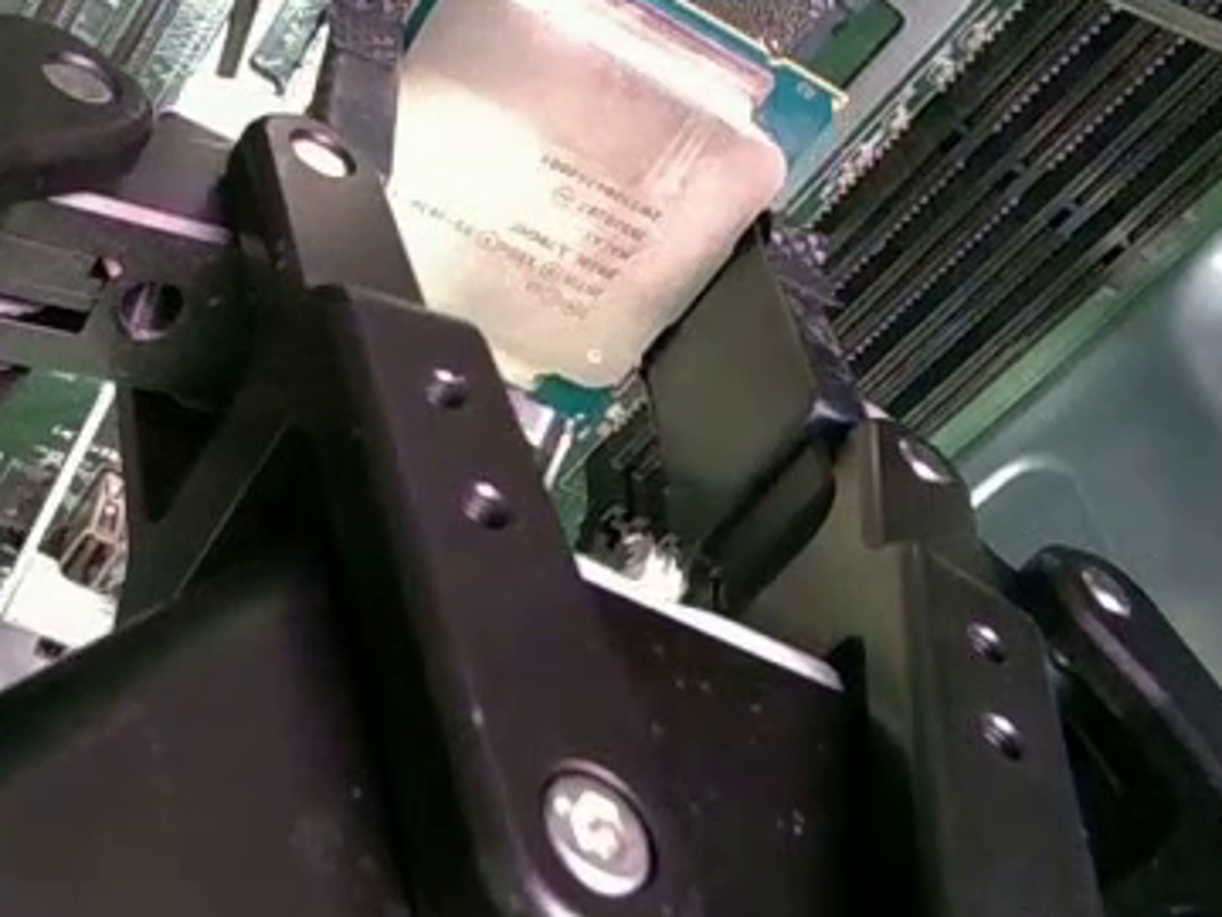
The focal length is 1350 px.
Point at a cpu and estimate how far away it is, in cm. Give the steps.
Location: (605, 164)
Opposite edges: (406, 41), (721, 266)
Span in the image = sqrt((721 - 406)^2 + (266 - 41)^2) = 387 px
Real span ≈ 4.3 cm
Depth = focal length * real span / span in the image = 1350 * 4.3 / 387 = 15.0 cm
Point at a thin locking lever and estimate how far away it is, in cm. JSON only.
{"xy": [1199, 28], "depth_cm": 12.4}
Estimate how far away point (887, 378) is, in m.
0.20
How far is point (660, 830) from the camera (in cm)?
6.3
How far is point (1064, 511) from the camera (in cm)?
18.8
